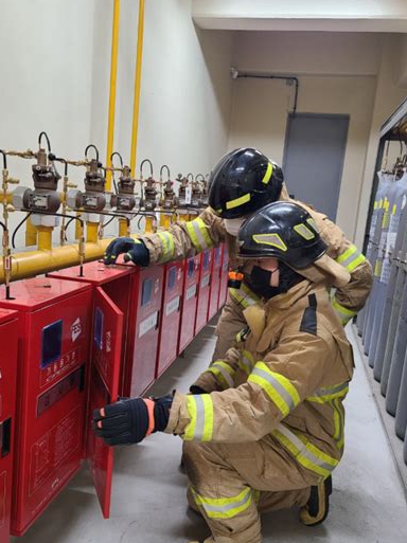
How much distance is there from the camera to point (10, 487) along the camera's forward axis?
112 cm

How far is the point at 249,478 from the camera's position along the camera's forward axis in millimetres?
1461

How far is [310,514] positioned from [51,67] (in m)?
2.20

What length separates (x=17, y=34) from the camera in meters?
1.84

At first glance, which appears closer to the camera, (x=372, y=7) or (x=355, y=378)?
(x=355, y=378)

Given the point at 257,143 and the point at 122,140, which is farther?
the point at 257,143

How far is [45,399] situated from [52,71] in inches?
62.0

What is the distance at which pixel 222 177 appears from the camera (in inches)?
70.5

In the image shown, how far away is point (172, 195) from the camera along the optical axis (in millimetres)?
2952

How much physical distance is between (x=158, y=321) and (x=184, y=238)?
42 centimetres

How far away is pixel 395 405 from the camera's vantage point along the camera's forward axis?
268 cm

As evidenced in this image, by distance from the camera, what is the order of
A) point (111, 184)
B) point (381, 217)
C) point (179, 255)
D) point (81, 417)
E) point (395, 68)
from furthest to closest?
point (395, 68)
point (381, 217)
point (111, 184)
point (179, 255)
point (81, 417)

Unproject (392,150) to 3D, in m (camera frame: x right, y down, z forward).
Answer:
(2.52, -1.61, 6.07)

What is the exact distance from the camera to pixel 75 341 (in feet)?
4.41

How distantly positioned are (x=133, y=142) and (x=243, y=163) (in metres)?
1.37

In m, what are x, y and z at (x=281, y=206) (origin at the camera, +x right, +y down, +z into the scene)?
(0.25, -0.21, 1.47)

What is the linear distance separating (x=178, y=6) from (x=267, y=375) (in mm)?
3693

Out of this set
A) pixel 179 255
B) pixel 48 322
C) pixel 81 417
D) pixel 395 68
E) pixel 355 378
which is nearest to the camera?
pixel 48 322

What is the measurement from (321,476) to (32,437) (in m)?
0.96

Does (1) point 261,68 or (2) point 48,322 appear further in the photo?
(1) point 261,68

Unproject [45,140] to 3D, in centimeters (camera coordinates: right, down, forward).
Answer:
(-73, -61, 210)

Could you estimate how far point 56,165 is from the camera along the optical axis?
2.32m

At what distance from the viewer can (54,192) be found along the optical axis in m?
1.51
